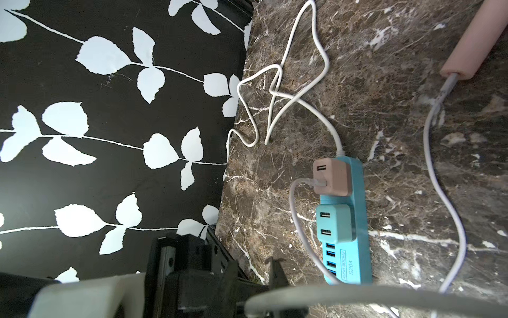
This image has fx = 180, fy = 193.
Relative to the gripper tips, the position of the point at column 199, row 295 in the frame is lower.
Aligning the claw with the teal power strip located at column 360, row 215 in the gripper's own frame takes 5.4 inches right and 2.7 inches down.
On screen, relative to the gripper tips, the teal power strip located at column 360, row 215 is higher.
